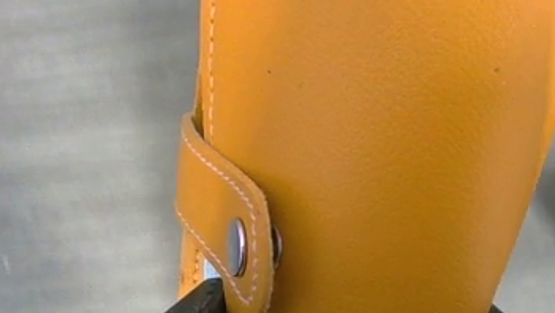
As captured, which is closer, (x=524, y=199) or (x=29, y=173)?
(x=524, y=199)

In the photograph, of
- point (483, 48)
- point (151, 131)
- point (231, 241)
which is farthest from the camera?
point (151, 131)

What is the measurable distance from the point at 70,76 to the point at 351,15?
8.6 cm

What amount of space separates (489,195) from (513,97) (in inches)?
0.59

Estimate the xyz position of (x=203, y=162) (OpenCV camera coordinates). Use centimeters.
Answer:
(-1.2, 0.1, 11.5)

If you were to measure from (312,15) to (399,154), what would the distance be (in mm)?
23

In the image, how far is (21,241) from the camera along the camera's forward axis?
17.5 cm

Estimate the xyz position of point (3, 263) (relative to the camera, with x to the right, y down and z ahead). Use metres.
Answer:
(-0.068, 0.027, 0.178)

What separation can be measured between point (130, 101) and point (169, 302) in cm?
5.1

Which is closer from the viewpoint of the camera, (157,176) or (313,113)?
(313,113)

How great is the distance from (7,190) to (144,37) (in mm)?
52

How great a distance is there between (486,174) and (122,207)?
97mm

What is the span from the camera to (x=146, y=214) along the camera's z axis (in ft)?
0.547

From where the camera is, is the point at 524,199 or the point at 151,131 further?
the point at 151,131

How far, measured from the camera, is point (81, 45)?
157 millimetres

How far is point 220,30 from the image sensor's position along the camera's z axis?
0.109 m

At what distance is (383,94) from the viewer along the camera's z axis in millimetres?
94

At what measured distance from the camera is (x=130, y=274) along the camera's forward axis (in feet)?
0.565

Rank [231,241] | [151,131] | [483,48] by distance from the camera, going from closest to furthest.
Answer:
[483,48] → [231,241] → [151,131]

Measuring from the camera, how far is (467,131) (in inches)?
3.70

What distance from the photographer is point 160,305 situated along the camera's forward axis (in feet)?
0.570

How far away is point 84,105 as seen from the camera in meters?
0.161

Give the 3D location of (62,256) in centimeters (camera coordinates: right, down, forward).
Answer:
(-5.3, 2.5, 17.4)
